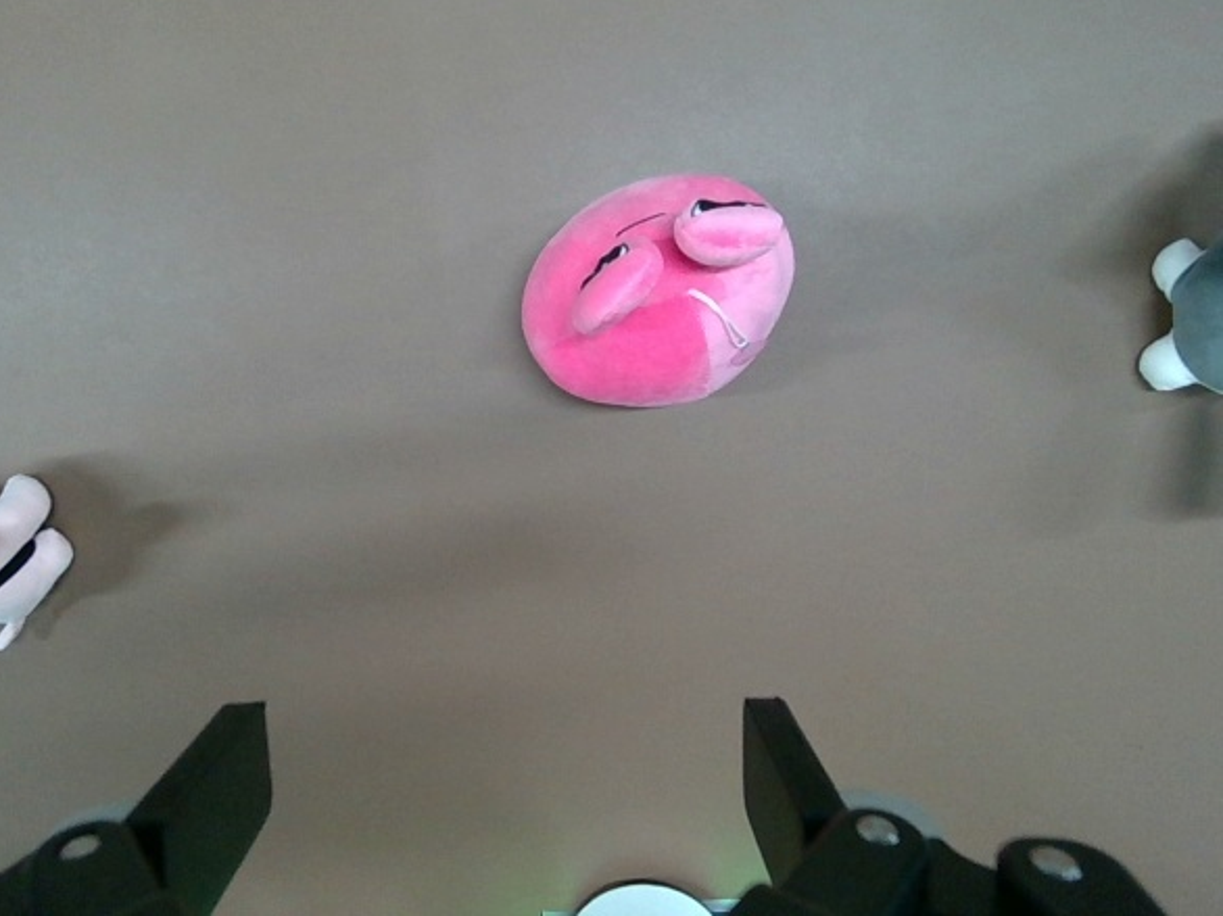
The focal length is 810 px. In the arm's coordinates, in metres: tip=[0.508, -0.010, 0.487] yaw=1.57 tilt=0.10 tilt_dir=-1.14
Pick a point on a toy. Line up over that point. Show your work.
Toy: at (654, 295)
Going straight down, the gripper lands at: (597, 396)
Offset right in the picture: about 0.041 m
Offset up in the picture: about 0.081 m
Picture right, in the arm's axes = (cos(yaw), sin(yaw)) = (cos(1.57), sin(1.57)) = (0.001, 1.000)
Picture up, in the arm's axes = (-sin(yaw), cos(yaw)) = (-1.000, 0.001)
Move = offset right * picture right + offset up * picture up = 0.041 * (0.001, 1.000) + 0.081 * (-1.000, 0.001) = (-0.081, 0.041) m
New position = tip + move = (0.508, -0.010) + (-0.081, 0.041) = (0.427, 0.031) m
Distance to move = sqrt((-0.081)^2 + 0.041^2) = 0.091 m
Lined up before moving (within 0.02 m)? 0.091 >= 0.02, so no
